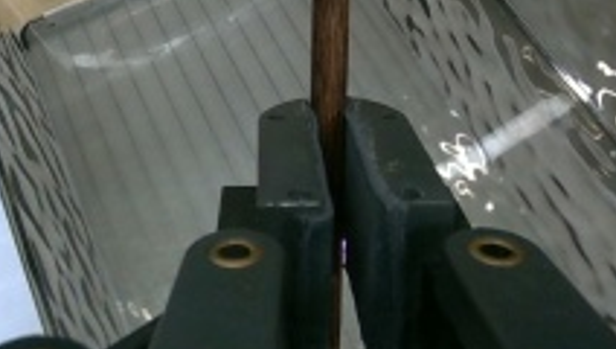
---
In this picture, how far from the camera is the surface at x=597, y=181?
Roughly 185mm
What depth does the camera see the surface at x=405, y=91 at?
Roughly 254mm
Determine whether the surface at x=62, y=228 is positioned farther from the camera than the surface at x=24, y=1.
Nope
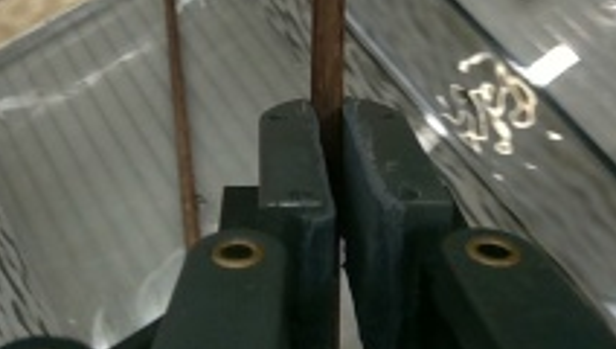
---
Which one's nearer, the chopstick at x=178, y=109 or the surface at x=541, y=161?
The surface at x=541, y=161
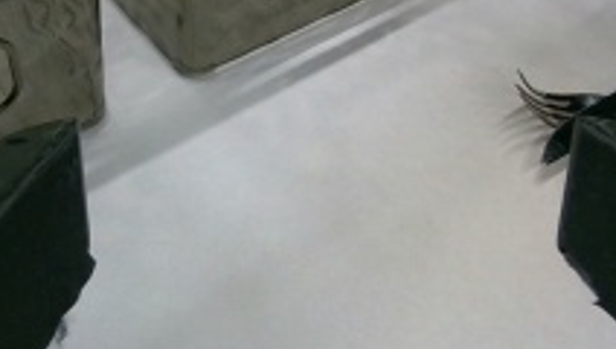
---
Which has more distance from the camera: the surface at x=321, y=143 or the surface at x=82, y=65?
The surface at x=321, y=143
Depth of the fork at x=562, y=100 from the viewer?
Roughly 290mm
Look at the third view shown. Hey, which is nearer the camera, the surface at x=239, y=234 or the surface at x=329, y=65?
The surface at x=239, y=234
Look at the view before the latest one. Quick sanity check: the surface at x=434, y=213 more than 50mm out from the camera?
Yep
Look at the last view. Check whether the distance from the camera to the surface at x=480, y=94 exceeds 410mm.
Nope
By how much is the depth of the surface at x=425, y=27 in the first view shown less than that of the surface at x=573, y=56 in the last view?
76mm
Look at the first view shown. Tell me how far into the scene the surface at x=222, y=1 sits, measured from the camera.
Roughly 273mm
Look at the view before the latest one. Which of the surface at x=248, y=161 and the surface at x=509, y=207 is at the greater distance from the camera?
The surface at x=248, y=161
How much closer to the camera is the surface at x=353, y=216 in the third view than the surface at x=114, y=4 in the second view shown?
71mm
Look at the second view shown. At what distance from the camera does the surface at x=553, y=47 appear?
Roughly 293mm
